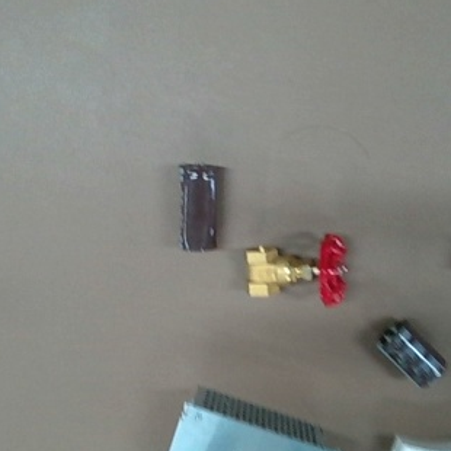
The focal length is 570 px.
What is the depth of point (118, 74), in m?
0.405
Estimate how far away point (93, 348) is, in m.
0.462
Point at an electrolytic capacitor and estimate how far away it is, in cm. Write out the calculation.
Pixel: (410, 352)
Edges: (384, 328), (437, 380)
Apparent span = sqrt((437 - 384)^2 + (380 - 328)^2) = 74 px
Actual span: about 5.4 cm
Distance from the camera = focal length * actual span / apparent span = 570 * 5.4 / 74 = 41.6 cm
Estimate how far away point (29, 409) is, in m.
0.480
